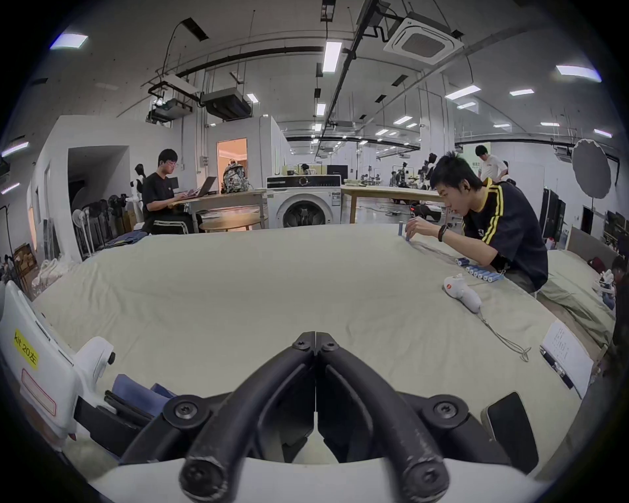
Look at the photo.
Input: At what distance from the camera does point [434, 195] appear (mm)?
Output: It's 1444 mm away.
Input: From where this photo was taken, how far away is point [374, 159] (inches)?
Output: The camera is 286.0 in from point [374, 159].
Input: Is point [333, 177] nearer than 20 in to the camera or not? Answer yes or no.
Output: no
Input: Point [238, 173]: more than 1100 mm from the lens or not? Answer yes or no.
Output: yes
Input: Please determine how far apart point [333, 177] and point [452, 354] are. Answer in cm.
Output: About 138.0 cm.
